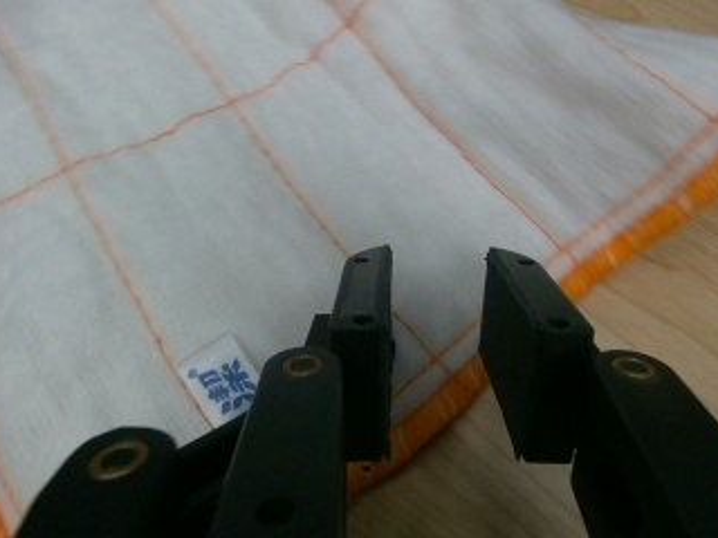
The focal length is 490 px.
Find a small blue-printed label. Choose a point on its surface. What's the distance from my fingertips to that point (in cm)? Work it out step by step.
Where the fingertips would meet: at (428, 297), depth: about 11.2 cm
Small blue-printed label: at (223, 388), depth: about 9.2 cm
Ahead = object depth - fingertip depth = 9.2 - 11.2 = -2.0 cm
Right of the fingertips: about -4.0 cm
Down from the fingertips: about 1.6 cm
Straight-line distance = sqrt(ahead^2 + right^2 + down^2) = sqrt((-2.0)^2 + (-4.0)^2 + 1.6^2) = 4.7 cm
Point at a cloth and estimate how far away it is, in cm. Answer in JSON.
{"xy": [194, 144], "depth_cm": 13.5}
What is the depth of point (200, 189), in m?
0.130
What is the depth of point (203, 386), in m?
0.092
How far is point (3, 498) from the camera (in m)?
0.081
